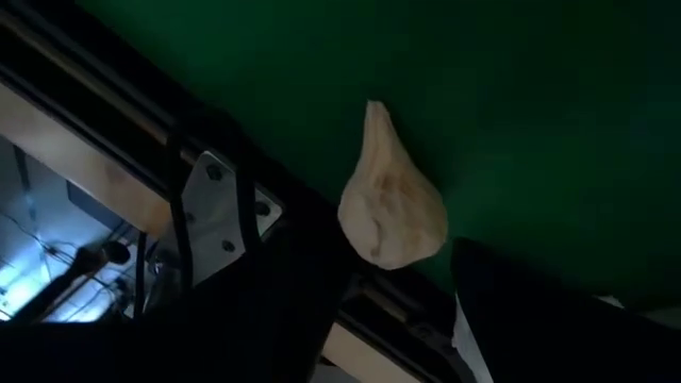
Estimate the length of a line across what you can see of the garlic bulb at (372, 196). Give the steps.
Real size ≈ 4.0 cm
Opposite edges: (338, 218), (417, 168)
Apparent size = √((417 − 338)² + (218 − 168)²) = 93 px
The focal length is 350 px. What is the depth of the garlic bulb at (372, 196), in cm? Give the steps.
Depth = focal length × real size / apparent size = 350 × 4.0 / 93 = 15.1 cm
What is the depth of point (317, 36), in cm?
14.1
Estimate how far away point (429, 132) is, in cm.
15.2
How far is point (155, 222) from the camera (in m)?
0.28
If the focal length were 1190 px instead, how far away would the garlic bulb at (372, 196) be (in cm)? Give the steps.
Depth = focal length × real size / apparent size = 1190 × 4.0 / 93 = 51.2 cm
